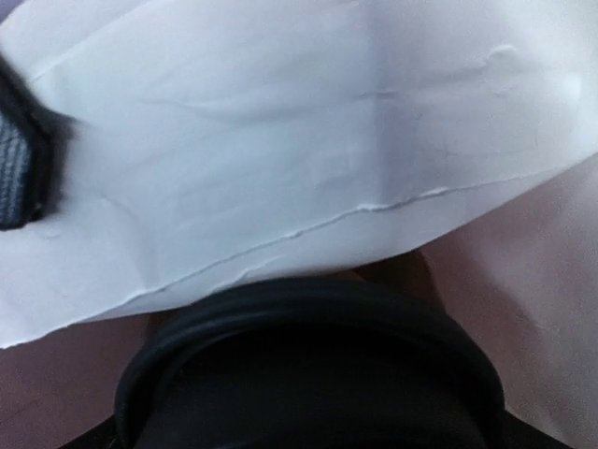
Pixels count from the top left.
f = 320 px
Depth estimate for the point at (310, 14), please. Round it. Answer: 3 cm.
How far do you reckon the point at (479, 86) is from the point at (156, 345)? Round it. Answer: 7 cm.
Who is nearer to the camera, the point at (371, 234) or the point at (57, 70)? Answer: The point at (57, 70).
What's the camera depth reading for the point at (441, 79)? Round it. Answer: 4 cm.
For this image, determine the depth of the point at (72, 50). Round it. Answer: 3 cm.
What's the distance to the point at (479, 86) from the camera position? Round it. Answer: 4 cm.
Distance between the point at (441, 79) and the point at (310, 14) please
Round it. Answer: 2 cm.
